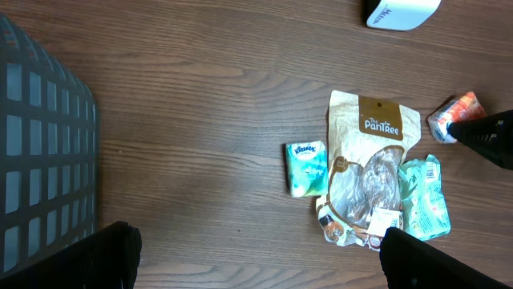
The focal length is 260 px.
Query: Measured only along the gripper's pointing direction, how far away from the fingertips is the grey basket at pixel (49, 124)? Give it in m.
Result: Estimated 0.12 m.
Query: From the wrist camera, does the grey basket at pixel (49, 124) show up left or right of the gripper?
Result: Left, judging by the image.
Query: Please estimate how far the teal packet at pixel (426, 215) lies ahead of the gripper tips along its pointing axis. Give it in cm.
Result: Approx. 23 cm.
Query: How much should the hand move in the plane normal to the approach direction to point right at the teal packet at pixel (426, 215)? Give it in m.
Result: The alignment correction needed for the teal packet at pixel (426, 215) in the gripper's frame is 0.26 m to the right and 0.19 m down.
